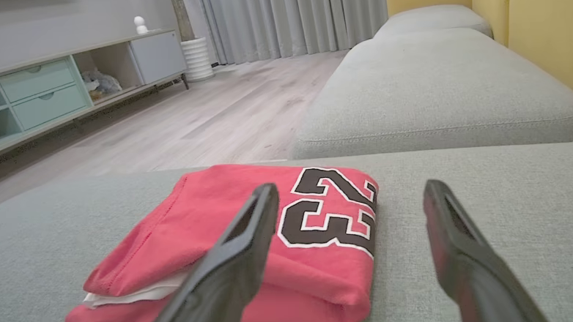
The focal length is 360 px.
Q: From the camera, how far is the point at column 402, row 86? No need to be exact.
A: 71 cm
Q: Pick the nearer of the point at column 339, row 24 and the point at column 314, row 123.
A: the point at column 314, row 123
Q: What is the distance between the camera and the point at column 256, row 71? No need to be exact.
A: 343 cm
Q: I need to know which is nearer the camera, the point at column 174, row 197 or the point at column 327, row 69.
A: the point at column 174, row 197
Q: How far does the point at column 209, row 77 lie from the point of view of this shot? No need to be exact.
A: 358 cm
Q: Find the real distance, not the image one, between the point at column 402, row 86 and the point at column 339, row 24. No need to be exact.
A: 316 cm
